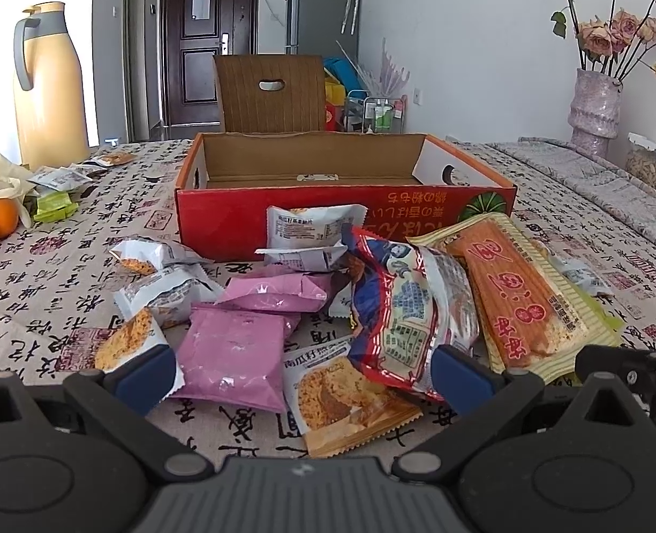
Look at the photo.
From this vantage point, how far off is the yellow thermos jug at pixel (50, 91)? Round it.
51 centimetres
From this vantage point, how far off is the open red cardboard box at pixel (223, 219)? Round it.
32 centimetres
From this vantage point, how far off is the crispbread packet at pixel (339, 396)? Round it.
21 centimetres
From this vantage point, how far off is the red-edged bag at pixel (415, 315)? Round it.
21 centimetres
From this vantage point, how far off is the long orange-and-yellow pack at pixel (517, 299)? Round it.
26 centimetres
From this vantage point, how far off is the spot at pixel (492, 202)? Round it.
37 centimetres
